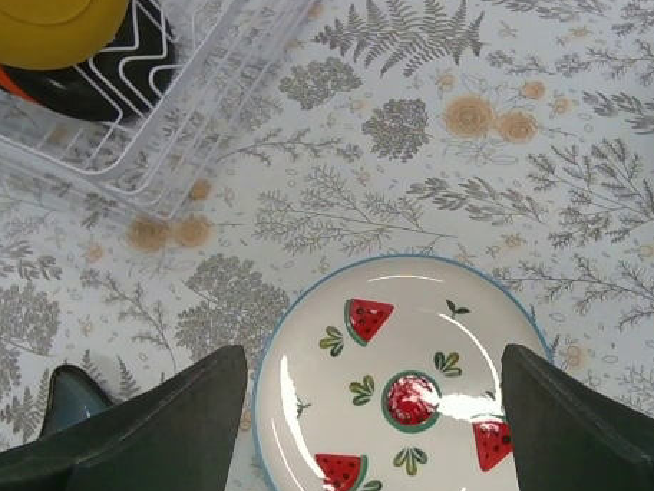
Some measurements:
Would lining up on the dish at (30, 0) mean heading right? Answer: No
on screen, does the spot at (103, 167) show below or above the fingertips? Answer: Above.
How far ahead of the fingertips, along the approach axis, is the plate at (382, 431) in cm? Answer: 8.9 centimeters.
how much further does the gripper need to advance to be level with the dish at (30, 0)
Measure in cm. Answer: 31.9 centimeters.
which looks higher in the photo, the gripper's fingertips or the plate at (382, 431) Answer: The gripper's fingertips.
